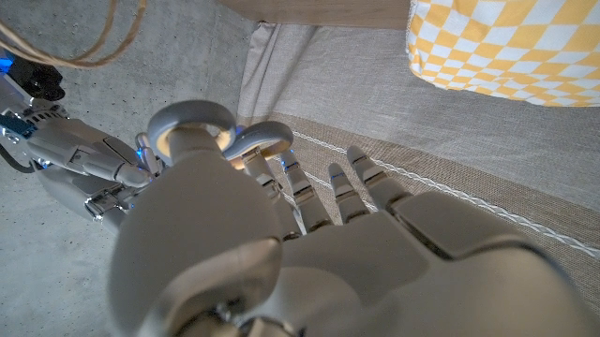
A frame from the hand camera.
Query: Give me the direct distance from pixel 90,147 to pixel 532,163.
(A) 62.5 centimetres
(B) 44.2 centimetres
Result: (A)
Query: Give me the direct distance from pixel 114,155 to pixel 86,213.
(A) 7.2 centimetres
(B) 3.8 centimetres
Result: (A)
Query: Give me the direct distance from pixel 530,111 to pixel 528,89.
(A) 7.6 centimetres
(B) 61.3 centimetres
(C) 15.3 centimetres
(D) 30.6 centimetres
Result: (C)
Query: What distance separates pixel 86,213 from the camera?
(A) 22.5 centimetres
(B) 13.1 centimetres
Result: (A)
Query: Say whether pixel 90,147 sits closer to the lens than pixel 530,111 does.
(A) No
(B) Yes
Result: (B)
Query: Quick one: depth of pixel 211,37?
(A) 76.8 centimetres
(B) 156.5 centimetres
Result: (A)
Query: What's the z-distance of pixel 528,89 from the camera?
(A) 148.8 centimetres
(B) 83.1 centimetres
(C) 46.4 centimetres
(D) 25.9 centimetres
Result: (D)
